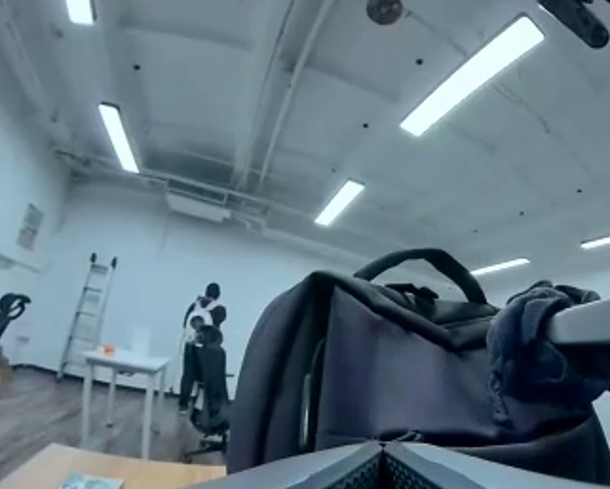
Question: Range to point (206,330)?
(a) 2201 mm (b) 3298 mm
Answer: (a) 2201 mm

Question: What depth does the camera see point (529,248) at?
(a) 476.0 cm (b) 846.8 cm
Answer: (a) 476.0 cm

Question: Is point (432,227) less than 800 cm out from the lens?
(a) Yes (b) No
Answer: (a) Yes

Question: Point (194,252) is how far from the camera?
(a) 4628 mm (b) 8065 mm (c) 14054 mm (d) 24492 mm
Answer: (a) 4628 mm

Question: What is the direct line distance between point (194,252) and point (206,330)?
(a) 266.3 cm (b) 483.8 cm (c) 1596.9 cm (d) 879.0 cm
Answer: (a) 266.3 cm

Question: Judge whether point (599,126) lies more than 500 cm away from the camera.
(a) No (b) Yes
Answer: (a) No

